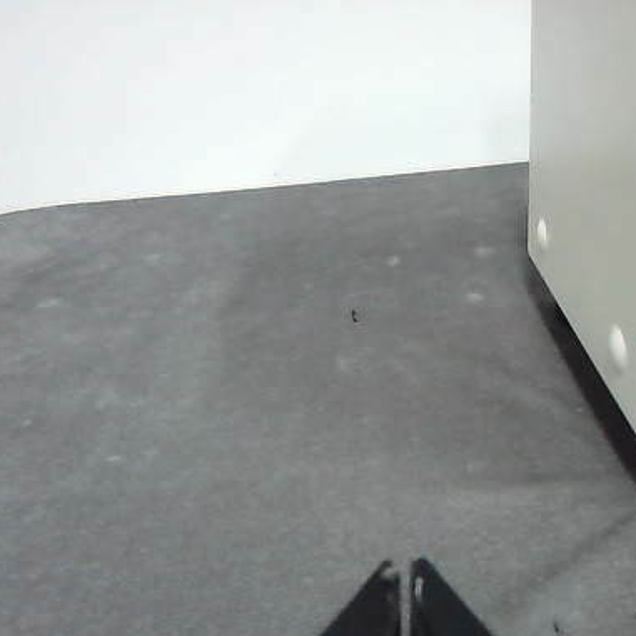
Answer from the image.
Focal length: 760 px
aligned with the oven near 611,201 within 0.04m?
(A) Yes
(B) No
B

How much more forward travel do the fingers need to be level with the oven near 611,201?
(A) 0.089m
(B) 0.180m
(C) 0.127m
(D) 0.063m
B

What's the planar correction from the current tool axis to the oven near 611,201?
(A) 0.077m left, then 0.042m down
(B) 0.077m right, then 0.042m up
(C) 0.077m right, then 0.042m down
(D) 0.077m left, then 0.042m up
B

